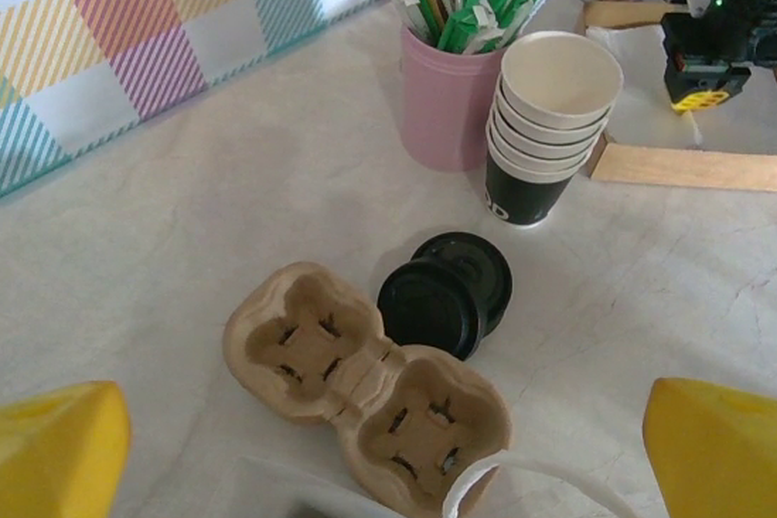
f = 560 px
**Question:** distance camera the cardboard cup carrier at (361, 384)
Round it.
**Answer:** Around 15 in.

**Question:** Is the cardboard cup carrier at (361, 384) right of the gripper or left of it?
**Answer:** Left.

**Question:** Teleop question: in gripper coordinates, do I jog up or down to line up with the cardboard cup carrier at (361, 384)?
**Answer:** Down.

